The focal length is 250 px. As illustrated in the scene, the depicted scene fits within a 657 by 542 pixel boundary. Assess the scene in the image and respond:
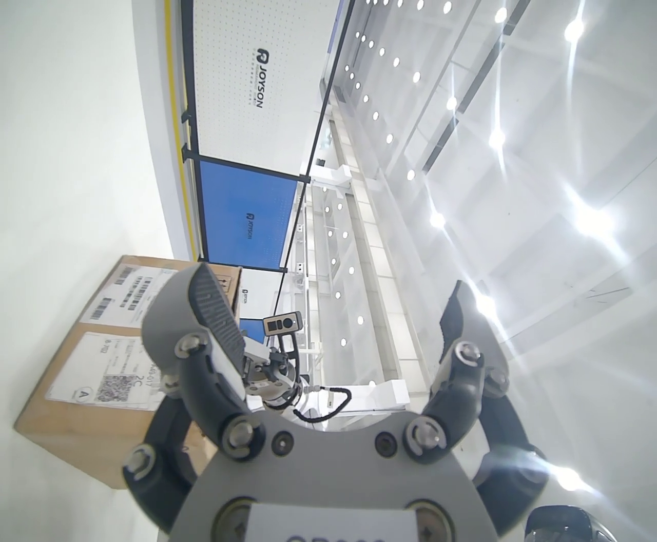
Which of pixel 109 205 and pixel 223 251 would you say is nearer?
pixel 109 205

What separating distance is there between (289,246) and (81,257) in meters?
3.049

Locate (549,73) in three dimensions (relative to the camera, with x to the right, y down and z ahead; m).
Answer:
(3.386, -3.119, 3.446)

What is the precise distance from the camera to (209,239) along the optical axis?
10.017 ft

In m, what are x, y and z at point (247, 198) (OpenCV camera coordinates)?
(-0.949, -0.796, 2.647)

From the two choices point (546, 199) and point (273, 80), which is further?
point (546, 199)

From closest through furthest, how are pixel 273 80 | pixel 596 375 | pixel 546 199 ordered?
pixel 273 80 → pixel 596 375 → pixel 546 199

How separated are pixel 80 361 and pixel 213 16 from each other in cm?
234.0

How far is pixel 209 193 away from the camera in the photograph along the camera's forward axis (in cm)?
254.7

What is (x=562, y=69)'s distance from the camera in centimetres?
326.4

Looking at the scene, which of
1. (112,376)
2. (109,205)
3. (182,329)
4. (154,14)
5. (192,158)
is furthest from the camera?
(192,158)

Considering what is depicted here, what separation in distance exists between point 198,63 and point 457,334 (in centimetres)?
251.9

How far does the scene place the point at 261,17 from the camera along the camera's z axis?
1.578 metres

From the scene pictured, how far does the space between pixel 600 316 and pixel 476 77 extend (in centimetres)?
470.0

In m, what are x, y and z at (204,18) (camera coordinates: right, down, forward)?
(-0.902, -1.745, 1.548)

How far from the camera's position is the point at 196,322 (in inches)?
3.20

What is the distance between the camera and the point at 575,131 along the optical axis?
3.248 meters

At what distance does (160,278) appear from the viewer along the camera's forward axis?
1.073ft

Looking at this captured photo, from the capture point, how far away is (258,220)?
2.896 m

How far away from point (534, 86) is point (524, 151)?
1.041m

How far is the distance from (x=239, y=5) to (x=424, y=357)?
598.1 centimetres

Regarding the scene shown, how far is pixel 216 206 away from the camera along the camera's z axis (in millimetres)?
2690

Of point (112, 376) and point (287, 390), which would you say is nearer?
point (112, 376)
